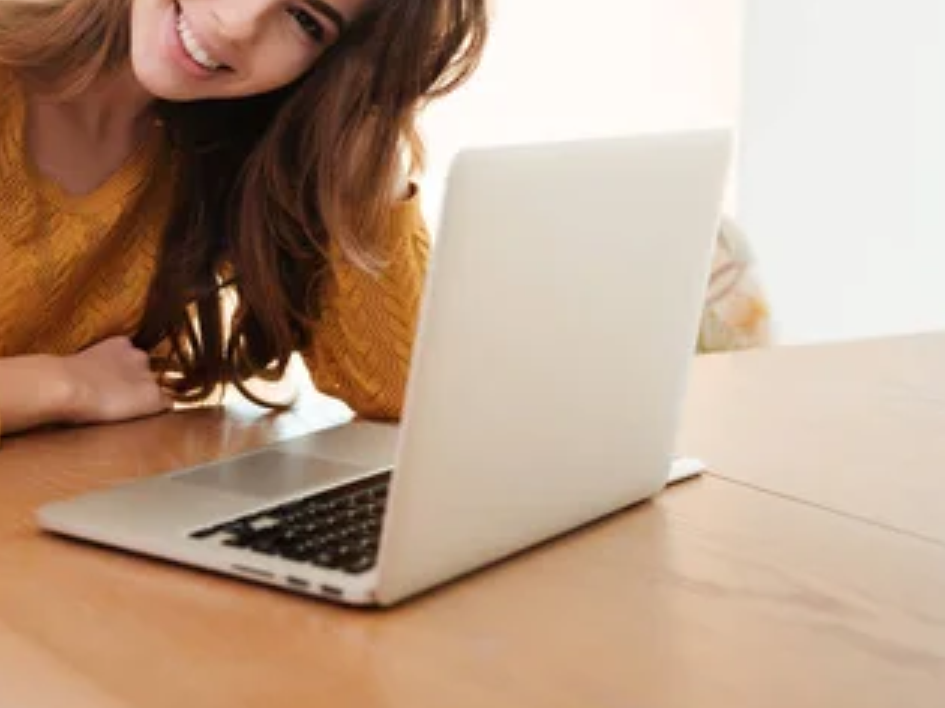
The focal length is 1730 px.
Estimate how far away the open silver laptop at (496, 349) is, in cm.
87.2
